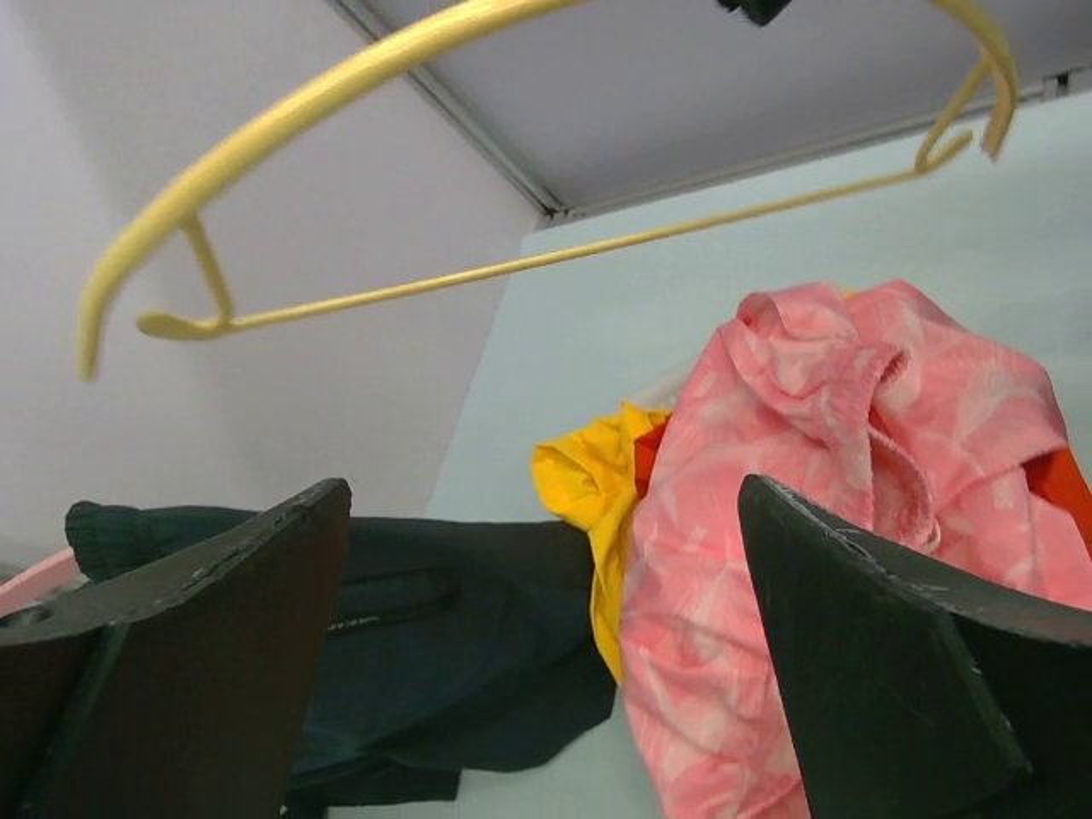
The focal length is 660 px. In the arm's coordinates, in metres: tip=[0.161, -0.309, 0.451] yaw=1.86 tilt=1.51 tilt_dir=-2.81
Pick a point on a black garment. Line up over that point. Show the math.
Black garment: pixel (394, 633)
Where the gripper would land: (954, 735)
Error right in the picture: about -0.252 m
Error up in the picture: about 0.052 m
Picture right, in the arm's axes = (cos(yaw), sin(yaw)) = (cos(1.86), sin(1.86)) = (-0.285, 0.958)
Picture up, in the arm's axes = (-sin(yaw), cos(yaw)) = (-0.958, -0.285)
Move = error right * picture right + error up * picture up = -0.252 * (-0.285, 0.958) + 0.052 * (-0.958, -0.285) = (0.022, -0.256) m
Target = tip + move = (0.161, -0.309) + (0.022, -0.256) = (0.183, -0.565) m
Distance to move = sqrt(0.022^2 + (-0.256)^2) = 0.257 m
Lined up already (within 0.02 m)? 0.257 >= 0.02, so no
